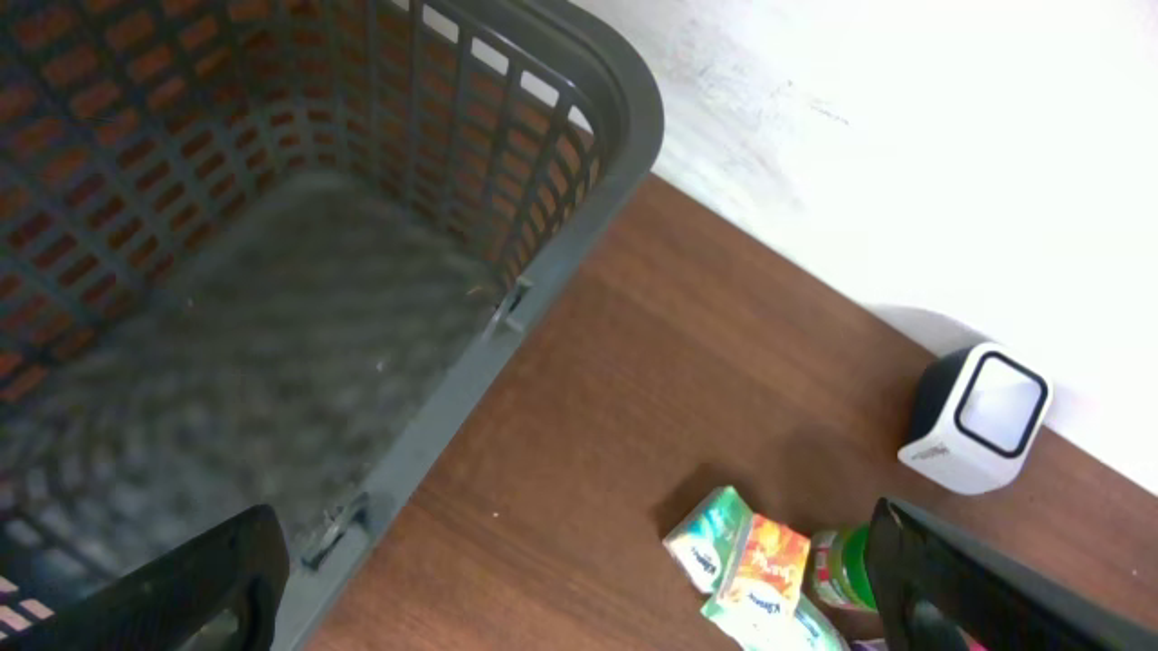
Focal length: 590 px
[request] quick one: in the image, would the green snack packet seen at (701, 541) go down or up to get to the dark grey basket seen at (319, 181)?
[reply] up
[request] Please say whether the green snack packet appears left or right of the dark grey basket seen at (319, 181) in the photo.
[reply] right
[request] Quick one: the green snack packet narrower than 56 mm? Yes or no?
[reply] yes
